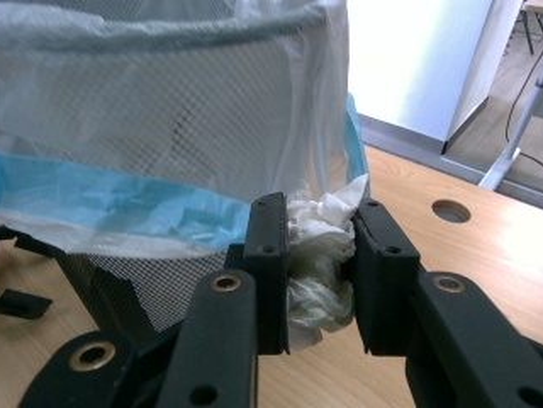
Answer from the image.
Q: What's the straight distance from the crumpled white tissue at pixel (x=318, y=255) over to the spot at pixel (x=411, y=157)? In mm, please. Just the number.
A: 1826
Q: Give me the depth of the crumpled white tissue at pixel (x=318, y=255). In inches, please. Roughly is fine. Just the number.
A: 4
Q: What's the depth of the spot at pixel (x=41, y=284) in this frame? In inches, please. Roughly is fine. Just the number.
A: 15
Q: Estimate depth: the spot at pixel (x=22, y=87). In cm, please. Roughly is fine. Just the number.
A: 14
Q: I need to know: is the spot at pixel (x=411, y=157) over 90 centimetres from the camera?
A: yes
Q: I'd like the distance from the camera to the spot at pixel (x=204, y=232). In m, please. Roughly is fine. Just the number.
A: 0.17
